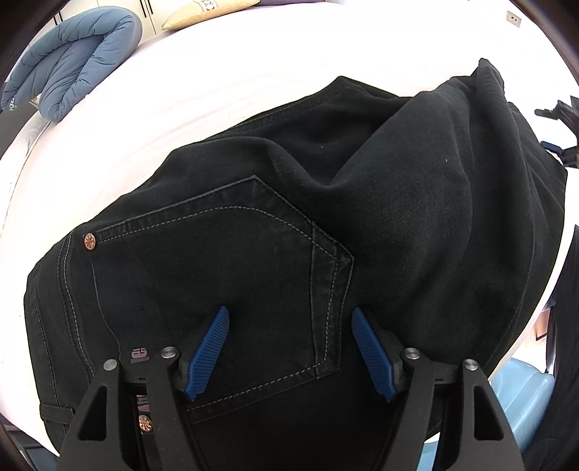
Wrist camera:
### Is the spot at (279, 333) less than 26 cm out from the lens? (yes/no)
Yes

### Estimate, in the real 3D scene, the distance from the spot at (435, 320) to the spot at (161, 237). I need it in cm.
18.2

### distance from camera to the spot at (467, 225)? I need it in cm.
11.6

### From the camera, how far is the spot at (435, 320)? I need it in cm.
11.2

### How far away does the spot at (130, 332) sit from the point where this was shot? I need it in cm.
12.3

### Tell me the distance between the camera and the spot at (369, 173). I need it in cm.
11.5

